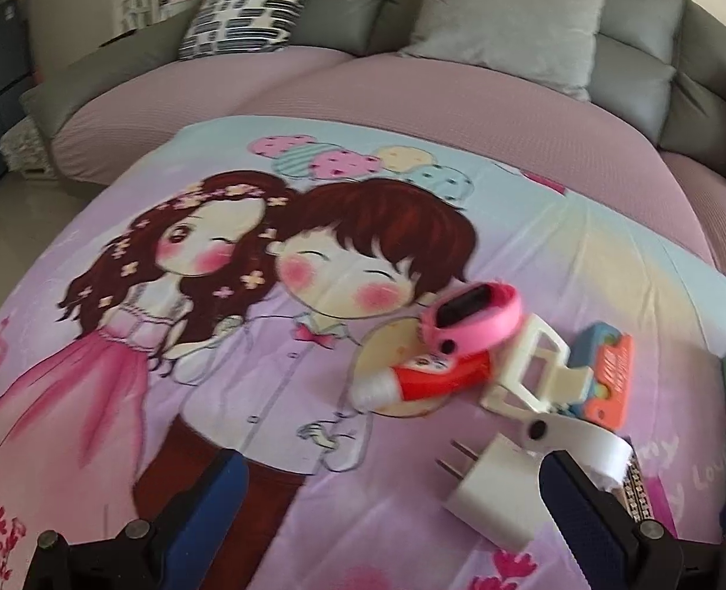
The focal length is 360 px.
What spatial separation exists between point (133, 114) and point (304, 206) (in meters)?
0.661

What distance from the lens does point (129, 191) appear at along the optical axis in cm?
31.0

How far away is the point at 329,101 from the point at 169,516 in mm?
527

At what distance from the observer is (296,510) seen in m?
0.143

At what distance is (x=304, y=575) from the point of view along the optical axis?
12.2 centimetres

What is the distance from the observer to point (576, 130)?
0.446 metres

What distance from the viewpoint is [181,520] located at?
2.58 inches

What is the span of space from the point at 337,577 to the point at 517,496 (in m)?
0.088

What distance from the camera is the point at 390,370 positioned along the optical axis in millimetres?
177

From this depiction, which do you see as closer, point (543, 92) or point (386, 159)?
point (386, 159)

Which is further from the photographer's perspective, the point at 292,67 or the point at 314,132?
the point at 292,67

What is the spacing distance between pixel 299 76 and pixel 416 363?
0.663 m

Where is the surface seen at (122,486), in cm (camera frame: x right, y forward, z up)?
(-13.2, 14.1, -9.4)

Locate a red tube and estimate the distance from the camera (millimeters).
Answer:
[423,380], 172 millimeters

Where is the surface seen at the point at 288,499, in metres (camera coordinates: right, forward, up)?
(-0.037, 0.146, -0.093)

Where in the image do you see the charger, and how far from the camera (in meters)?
(496, 495), 0.127 meters

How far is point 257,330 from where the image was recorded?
0.208 meters

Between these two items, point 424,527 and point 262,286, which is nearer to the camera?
point 424,527

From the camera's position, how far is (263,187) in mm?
289

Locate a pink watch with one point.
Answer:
(473,316)
